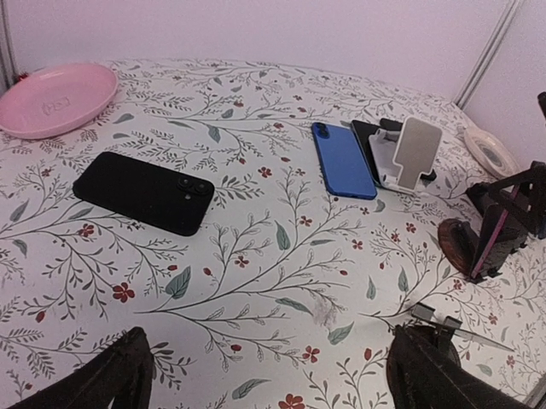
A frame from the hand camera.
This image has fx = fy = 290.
> Does the gap between the lens and the flat black slab phone @ column 146, row 192 exceed 60 centimetres? Answer yes or no.
no
> Report the point-to-point distance between the flat black slab phone @ column 146, row 192 and the pink round plate @ column 55, row 97. Use centimetres.
around 26.8 centimetres
> For this image, determine the depth of the pink round plate @ column 55, row 97. Use centimetres.
around 34.8 centimetres
> Guess how far the spot at column 82, row 339 is from the lens. Use centimetres.
around 17.8 centimetres
